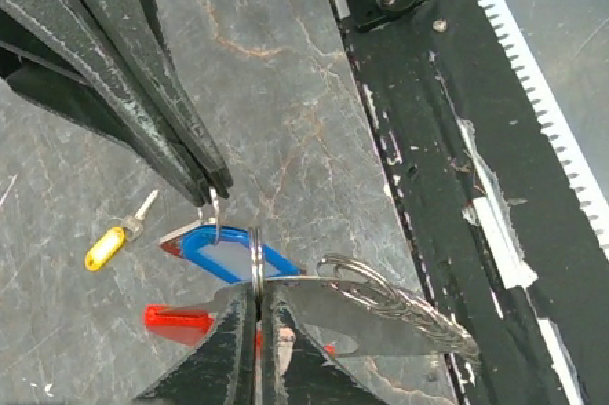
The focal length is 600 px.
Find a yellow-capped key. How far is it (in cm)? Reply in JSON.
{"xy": [121, 234], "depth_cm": 54.2}
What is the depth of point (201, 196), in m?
0.148
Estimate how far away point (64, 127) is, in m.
0.633
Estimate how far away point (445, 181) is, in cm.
44.2
